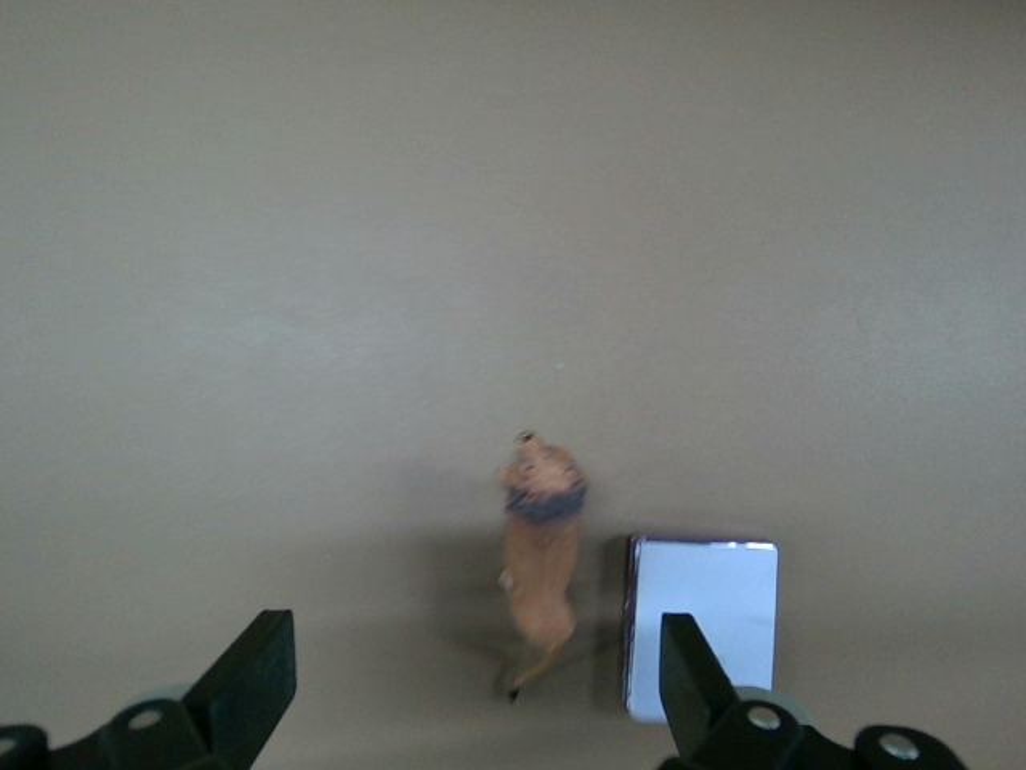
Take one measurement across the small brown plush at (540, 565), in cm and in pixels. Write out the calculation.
Real size: about 3.3 cm
Endpoints: (505, 565), (574, 565)
Apparent size = 574 - 505 = 69 px
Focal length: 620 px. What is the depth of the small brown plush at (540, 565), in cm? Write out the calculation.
Depth = focal length * real size / apparent size = 620 * 3.3 / 69 = 29.7 cm
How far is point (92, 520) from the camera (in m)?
0.287
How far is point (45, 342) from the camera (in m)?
0.289
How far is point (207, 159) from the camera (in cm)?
30.2
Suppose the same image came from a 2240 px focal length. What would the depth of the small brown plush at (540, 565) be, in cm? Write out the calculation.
Depth = focal length * real size / apparent size = 2240 * 3.3 / 69 = 107.1 cm
